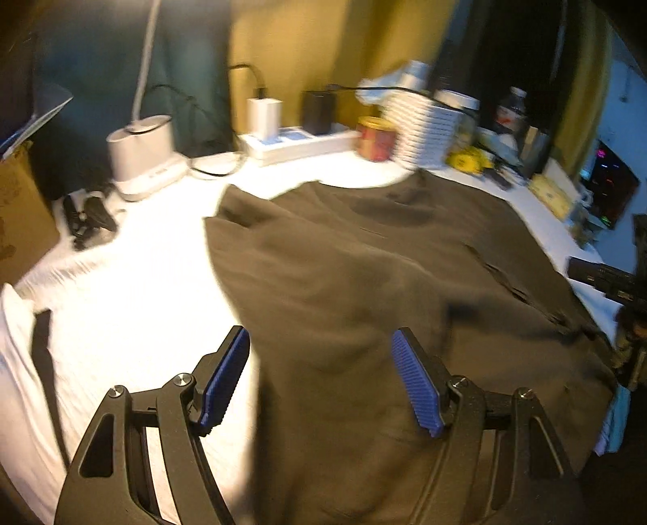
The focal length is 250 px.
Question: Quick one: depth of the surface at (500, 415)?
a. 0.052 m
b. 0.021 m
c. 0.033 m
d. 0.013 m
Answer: a

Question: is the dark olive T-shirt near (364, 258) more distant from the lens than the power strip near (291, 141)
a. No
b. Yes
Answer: a

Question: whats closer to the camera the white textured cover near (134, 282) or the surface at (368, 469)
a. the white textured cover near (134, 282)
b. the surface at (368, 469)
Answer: b

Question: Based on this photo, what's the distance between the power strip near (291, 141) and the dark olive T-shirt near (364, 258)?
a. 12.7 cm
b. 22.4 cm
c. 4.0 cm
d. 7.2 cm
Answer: b

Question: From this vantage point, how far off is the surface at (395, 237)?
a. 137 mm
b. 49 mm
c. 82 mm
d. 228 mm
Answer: d

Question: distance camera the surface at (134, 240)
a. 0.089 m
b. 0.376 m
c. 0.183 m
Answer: c

